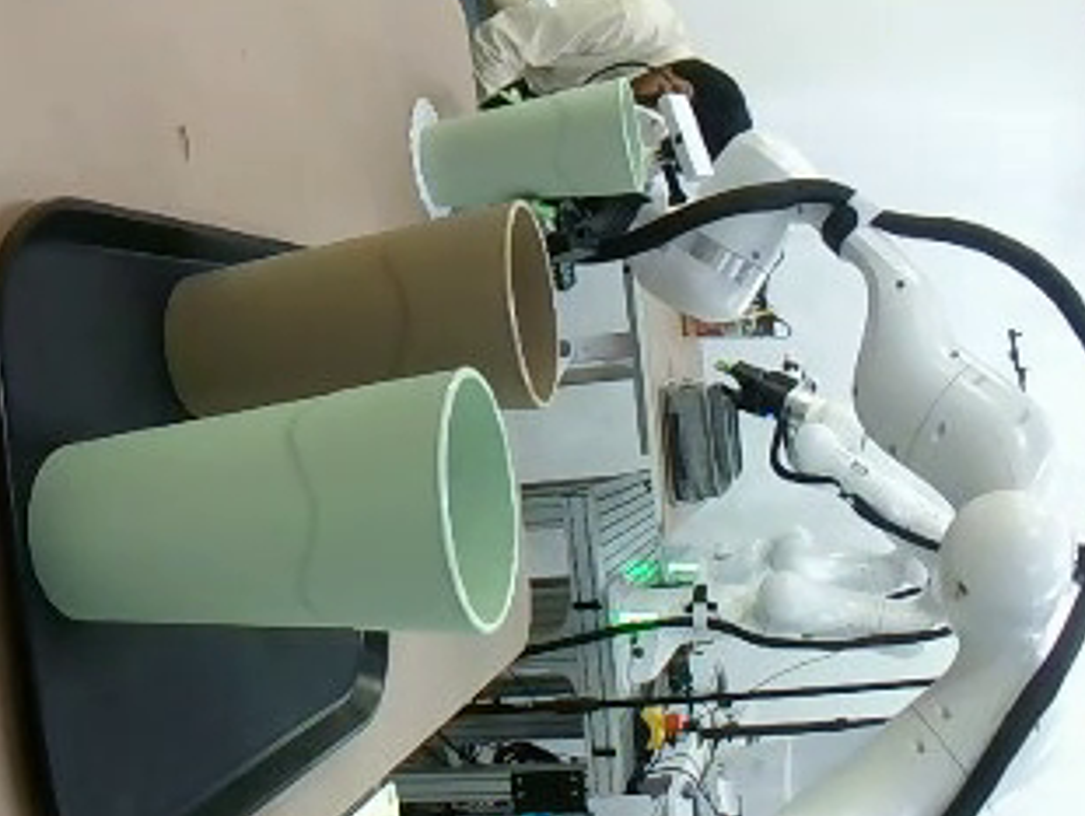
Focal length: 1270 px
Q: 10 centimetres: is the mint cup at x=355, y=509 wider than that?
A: no
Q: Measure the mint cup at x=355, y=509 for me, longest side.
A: roughly 17.3 centimetres
